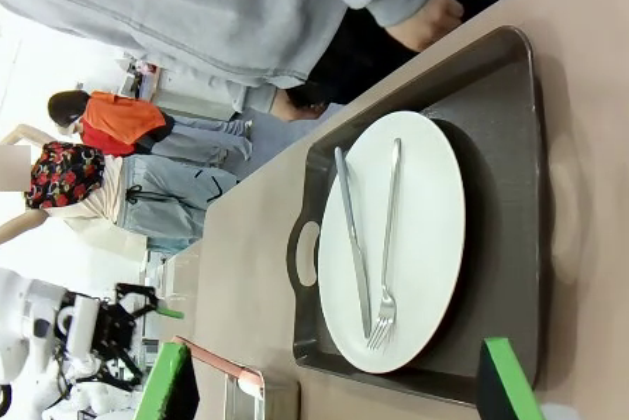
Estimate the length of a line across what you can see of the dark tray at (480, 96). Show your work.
Real span: about 29.7 cm
Edge pixels: (418, 76), (418, 393)
Apparent span = 393 - 76 = 317 px
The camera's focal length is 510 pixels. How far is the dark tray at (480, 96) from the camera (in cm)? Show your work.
Distance from the camera = focal length * real span / apparent span = 510 * 29.7 / 317 = 47.8 cm
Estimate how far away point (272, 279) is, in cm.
81.5
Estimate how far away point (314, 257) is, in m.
0.67
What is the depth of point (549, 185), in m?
0.36
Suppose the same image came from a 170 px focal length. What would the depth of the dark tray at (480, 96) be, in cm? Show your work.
Distance from the camera = focal length * real span / apparent span = 170 * 29.7 / 317 = 15.9 cm
